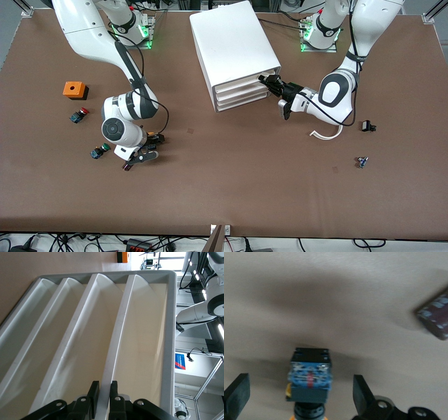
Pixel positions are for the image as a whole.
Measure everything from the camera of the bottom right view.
the yellow button @ (289,390) distance to camera = 6.2in
TCP correction for the yellow button @ (289,390) = left: 0.5in, then down: 0.3in
